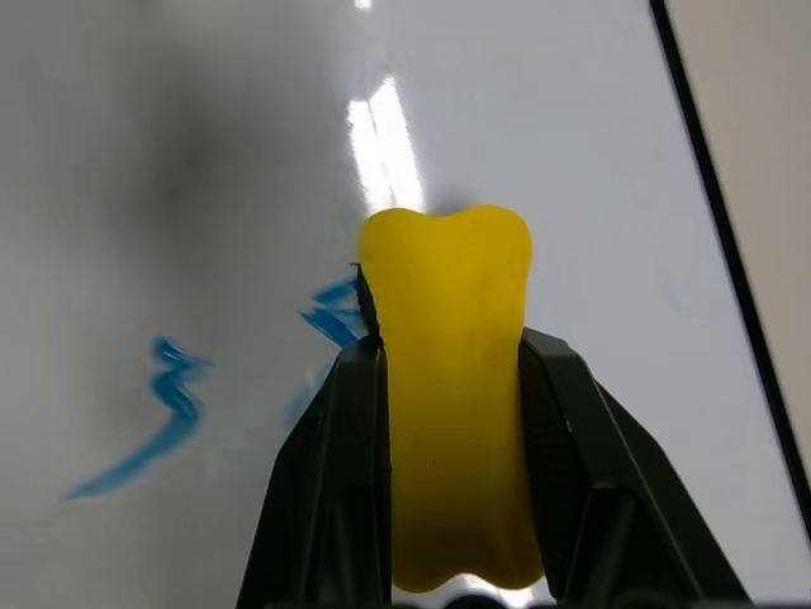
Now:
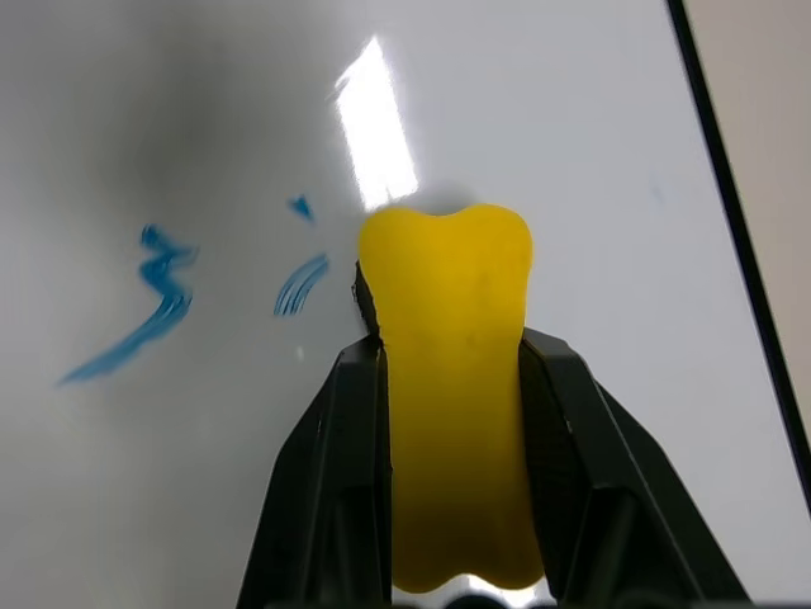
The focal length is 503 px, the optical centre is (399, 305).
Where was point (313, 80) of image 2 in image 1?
[322, 182]
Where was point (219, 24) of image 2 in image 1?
[229, 128]
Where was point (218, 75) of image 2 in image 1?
[227, 178]
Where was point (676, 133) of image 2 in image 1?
[683, 231]
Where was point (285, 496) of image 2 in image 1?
on the gripper
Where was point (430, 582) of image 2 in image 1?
on the gripper
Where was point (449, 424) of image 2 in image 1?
moved
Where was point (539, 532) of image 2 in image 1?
on the gripper
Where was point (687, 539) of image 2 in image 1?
on the gripper
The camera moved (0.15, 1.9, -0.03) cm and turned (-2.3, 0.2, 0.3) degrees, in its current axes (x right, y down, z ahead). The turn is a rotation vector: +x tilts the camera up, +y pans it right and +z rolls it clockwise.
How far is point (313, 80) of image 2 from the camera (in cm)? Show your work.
In image 1: (322, 182)
Lens distortion: small
Without the rotation = (322, 182) rotated by (2.3, -0.2, -0.3) degrees = (319, 161)
Shift in y = 161 − 80 = 81 px
Pixels from centre = 161 − 305 = -144 px
Depth = (focal length × move down − pixels from centre × move ahead) / shift = (503 × 1.9 − (-144) × (-0.03)) / 81 = (955.7 − 4.32) / 81 = 951.38 / 81 = 11.7 cm
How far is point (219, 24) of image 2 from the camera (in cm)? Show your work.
In image 1: (229, 128)
Lens distortion: small
Without the rotation = (229, 128) rotated by (2.3, -0.2, -0.3) degrees = (223, 106)
Shift in y = 106 − 24 = 82 px
Pixels from centre = 106 − 305 = -199 px
Depth = (focal length × move down − pixels from centre × move ahead) / shift = (503 × 1.9 − (-199) × (-0.03)) / 82 = (955.7 − 5.97) / 82 = 949.73 / 82 = 11.6 cm
